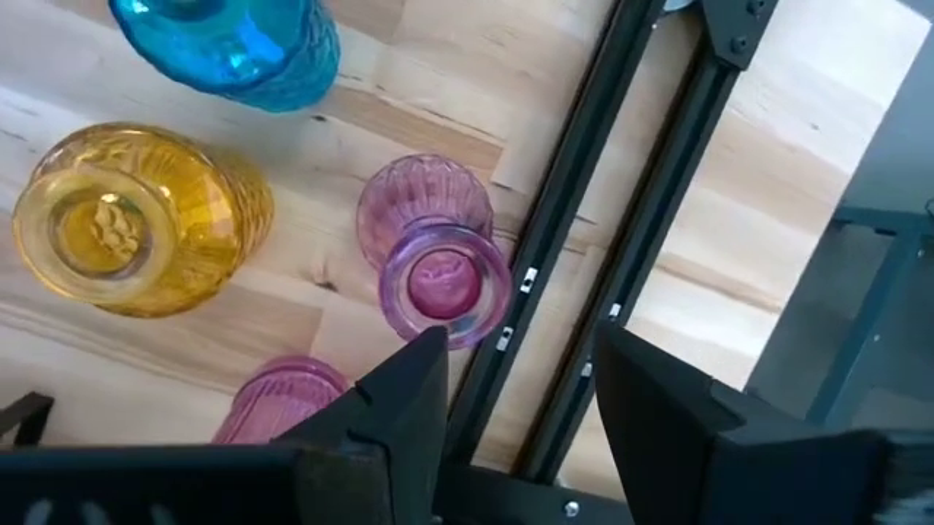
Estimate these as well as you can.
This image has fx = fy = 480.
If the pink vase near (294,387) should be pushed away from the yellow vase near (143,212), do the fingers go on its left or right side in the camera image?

left

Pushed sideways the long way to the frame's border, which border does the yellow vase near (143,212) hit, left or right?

right

